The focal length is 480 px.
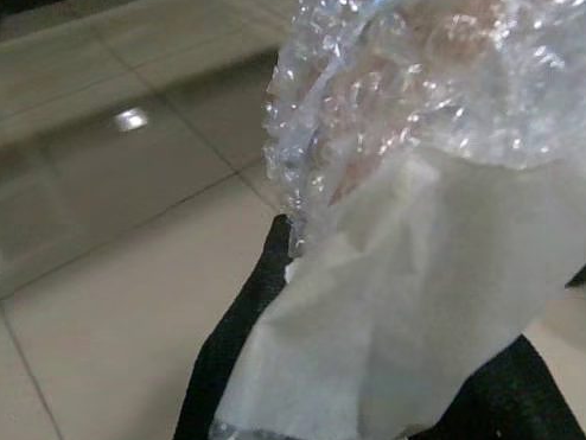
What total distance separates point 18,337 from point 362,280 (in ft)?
3.344

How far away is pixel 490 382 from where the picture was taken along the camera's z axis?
6.6 centimetres

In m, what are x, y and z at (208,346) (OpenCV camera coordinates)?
(-0.013, 0.019, 0.075)

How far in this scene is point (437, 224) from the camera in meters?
0.063

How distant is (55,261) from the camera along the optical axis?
3.298 ft

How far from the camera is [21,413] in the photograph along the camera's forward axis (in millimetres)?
846

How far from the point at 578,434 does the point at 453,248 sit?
31mm

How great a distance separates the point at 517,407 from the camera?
6.3 cm

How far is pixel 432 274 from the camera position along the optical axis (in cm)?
6.5

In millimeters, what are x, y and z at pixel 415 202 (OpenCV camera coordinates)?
(16, -2, 61)

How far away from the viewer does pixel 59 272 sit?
39.12 inches

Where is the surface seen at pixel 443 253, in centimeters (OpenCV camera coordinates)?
(2.0, 0.4, 6.4)

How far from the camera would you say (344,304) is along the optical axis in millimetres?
67

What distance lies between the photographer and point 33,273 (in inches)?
39.15
